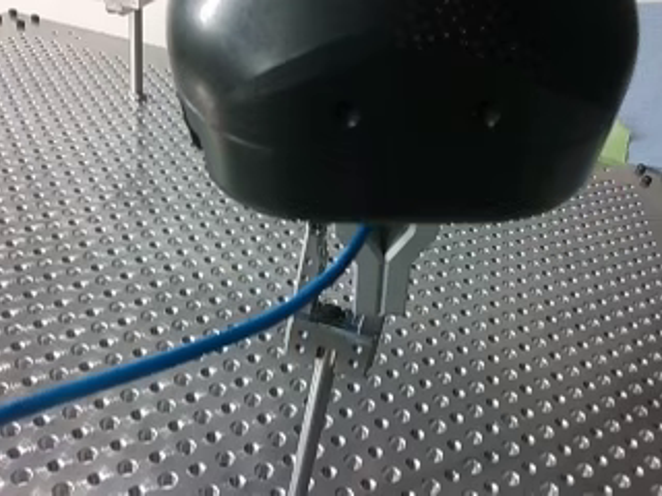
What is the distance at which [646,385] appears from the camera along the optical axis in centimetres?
40.0

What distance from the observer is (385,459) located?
12.48 inches

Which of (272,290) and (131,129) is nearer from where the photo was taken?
(272,290)

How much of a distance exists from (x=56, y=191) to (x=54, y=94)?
0.623ft

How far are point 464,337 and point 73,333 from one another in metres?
0.24

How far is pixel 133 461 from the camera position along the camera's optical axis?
0.29m

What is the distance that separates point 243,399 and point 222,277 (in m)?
0.11

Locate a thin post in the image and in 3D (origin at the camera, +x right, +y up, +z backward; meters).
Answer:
(307,435), at (-0.009, -0.074, -0.245)

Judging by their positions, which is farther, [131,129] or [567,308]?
[131,129]

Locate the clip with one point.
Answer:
[334, 327]

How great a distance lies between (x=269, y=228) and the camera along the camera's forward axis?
0.48 metres

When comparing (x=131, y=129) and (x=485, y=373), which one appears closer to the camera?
(x=485, y=373)

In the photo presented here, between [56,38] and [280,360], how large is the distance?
57.5cm

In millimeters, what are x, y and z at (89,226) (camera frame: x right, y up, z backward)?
(-169, 15, -445)

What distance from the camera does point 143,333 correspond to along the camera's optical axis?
36.5cm

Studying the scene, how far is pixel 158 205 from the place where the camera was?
48.4 cm

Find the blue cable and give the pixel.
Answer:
(147, 362)

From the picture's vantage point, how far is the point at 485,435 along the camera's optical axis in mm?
342

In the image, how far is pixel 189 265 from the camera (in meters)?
0.43

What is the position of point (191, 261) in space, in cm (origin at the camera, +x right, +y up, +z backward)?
(-9.6, -0.9, -43.2)
